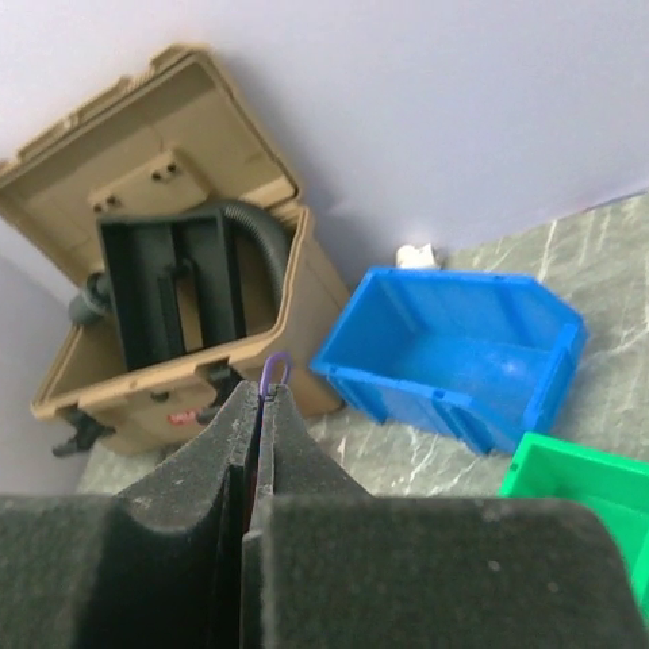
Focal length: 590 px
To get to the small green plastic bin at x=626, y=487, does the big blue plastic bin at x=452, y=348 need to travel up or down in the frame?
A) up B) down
B
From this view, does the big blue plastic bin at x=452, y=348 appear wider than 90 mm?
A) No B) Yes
B
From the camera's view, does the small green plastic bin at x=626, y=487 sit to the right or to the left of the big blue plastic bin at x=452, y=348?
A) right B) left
A
